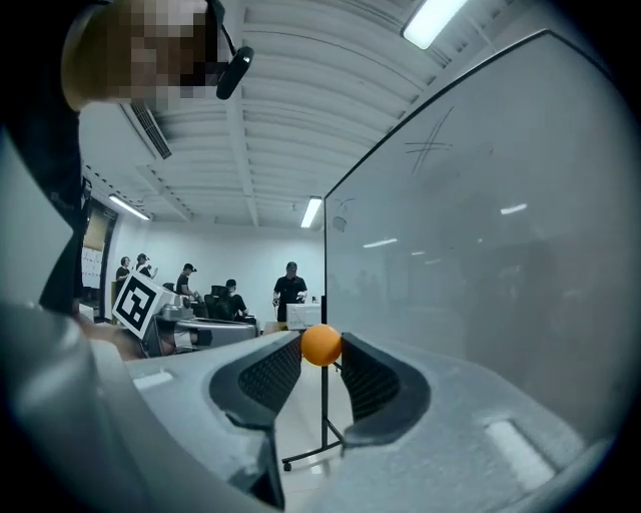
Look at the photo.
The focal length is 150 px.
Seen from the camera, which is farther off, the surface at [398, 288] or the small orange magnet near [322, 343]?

surface at [398, 288]

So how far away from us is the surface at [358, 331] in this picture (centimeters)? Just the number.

52.1

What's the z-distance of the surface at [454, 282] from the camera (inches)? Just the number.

10.4

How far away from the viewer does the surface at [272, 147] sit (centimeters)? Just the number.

168.4

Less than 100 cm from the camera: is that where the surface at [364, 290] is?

Yes

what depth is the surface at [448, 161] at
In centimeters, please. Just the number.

26.9

